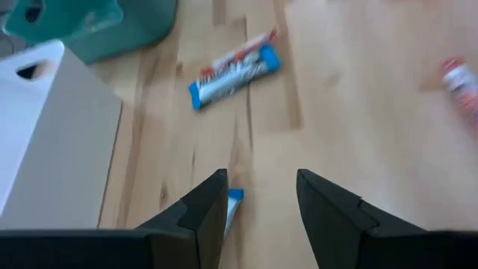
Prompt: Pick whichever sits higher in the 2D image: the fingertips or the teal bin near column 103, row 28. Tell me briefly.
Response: In the 2D image, the teal bin near column 103, row 28 appears higher than the fingertips.

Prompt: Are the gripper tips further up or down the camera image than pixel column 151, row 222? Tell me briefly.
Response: The gripper tips are further up in the camera image.

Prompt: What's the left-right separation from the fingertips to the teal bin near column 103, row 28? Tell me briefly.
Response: Approximately 6.7 inches left.

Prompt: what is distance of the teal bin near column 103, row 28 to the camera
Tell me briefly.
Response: 10.9 inches or so.

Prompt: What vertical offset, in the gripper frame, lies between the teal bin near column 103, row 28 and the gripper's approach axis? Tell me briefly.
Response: Moving 3.1 inches up aligns it.

